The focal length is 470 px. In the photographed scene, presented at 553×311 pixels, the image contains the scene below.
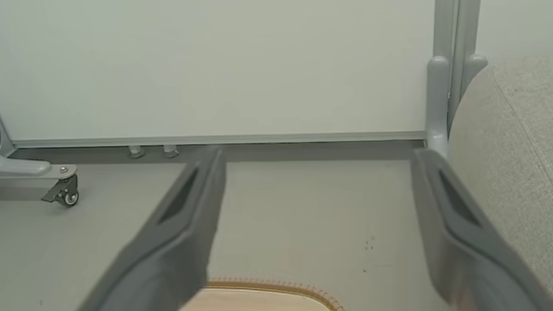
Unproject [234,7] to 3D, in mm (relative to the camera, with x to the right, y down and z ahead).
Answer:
(-80, -276, 862)

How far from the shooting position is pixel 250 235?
0.855 metres

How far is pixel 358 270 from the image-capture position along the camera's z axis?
75.0cm

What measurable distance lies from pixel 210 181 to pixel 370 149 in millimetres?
963

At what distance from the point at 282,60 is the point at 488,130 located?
0.489 m

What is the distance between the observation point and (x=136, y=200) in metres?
0.989

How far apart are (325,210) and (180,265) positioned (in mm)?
808

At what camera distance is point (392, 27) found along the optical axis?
83.5cm

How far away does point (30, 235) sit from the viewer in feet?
3.092

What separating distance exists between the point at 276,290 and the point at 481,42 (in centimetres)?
58.7

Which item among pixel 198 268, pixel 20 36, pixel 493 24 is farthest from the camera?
pixel 20 36

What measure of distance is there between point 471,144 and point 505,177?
0.342 ft

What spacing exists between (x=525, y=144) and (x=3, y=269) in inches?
34.34

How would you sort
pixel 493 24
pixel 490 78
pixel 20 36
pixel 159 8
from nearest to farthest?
pixel 490 78
pixel 493 24
pixel 159 8
pixel 20 36

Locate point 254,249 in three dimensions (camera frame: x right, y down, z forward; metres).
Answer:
(-0.039, 0.162, 0.824)

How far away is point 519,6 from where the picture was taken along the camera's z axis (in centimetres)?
77.8

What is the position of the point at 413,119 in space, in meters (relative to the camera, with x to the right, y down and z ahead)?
(0.274, -0.071, 0.926)

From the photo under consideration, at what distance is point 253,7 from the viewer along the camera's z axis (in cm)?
85.6

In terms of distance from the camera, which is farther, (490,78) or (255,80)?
(255,80)

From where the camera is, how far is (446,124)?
896 millimetres

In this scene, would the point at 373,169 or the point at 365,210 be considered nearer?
the point at 365,210

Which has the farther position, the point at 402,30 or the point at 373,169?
the point at 373,169

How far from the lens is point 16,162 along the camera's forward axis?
3.259 feet
